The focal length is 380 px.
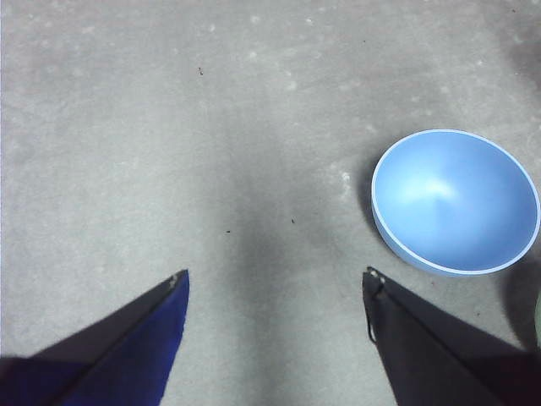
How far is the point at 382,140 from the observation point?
0.483 m

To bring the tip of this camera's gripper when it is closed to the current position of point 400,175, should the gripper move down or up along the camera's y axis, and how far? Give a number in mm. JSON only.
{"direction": "up", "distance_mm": 58}

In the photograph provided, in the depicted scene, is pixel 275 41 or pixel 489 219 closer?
pixel 489 219

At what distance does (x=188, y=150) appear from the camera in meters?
0.493

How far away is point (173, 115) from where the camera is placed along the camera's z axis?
521 millimetres

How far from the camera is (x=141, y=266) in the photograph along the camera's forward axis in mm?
425

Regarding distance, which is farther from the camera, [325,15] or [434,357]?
[325,15]

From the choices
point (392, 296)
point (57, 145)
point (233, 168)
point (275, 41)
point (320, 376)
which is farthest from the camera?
point (275, 41)

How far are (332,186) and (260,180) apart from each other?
0.087 meters

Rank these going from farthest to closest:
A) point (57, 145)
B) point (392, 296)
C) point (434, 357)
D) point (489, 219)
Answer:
point (57, 145) → point (489, 219) → point (392, 296) → point (434, 357)

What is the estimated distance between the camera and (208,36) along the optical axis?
58.8 centimetres

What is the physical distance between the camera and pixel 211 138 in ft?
1.642

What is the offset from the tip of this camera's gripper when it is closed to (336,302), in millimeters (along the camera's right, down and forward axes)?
(61, 75, 263)

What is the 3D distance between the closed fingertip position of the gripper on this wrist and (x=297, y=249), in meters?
0.294

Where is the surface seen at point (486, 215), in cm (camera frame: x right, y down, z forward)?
(21.4, 1.2, 39.5)

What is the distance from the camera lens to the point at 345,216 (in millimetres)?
439

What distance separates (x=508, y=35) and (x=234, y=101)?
405 mm

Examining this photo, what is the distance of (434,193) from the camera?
43.2 centimetres

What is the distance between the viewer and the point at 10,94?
55.6cm

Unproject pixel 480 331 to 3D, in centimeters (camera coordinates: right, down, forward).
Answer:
(4.7, 2.9, 8.9)

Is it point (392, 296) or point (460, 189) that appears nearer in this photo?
point (392, 296)

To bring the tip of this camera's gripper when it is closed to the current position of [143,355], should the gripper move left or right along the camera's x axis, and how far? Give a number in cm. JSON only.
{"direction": "left", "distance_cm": 3.3}

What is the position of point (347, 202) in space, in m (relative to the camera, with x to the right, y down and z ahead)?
(0.083, -0.001, 0.447)

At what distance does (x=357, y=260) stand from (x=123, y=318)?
1.133ft

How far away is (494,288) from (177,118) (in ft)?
1.401

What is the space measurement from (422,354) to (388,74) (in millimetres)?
504

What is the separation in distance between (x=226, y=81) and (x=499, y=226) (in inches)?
15.18
